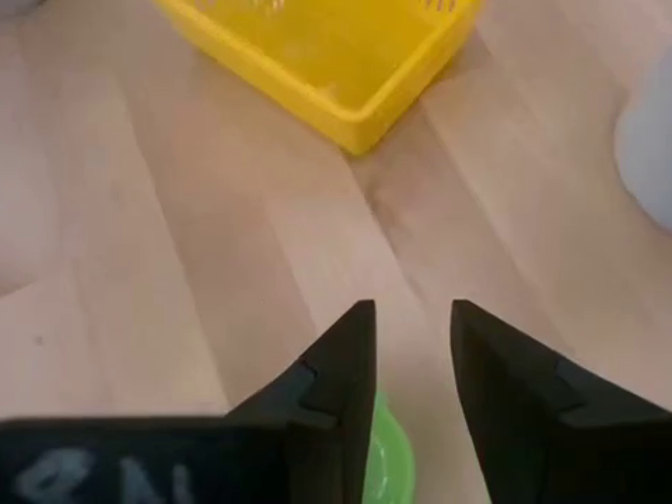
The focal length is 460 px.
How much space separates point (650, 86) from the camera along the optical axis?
0.578ft

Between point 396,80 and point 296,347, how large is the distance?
0.119m

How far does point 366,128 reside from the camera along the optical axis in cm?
18.3

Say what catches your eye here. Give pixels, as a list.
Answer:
- cup (388, 455)

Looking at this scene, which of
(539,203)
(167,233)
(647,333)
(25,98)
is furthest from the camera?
(25,98)

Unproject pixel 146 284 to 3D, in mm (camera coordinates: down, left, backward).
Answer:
(15, 89, -222)

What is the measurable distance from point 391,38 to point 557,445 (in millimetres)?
237

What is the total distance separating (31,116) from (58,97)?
1.7 centimetres

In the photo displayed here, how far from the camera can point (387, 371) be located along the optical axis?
19.4 centimetres

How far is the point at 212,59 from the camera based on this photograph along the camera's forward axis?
25.9 cm

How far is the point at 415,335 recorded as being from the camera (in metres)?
0.197

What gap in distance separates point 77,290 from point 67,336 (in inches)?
0.86

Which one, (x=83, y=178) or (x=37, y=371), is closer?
(x=37, y=371)

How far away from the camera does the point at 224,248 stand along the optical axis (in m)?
0.222

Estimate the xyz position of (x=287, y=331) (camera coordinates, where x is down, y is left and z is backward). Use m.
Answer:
(0.035, 0.021, -0.205)

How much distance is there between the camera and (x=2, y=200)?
0.812 feet

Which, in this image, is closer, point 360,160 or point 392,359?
point 392,359

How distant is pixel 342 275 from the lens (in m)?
0.210
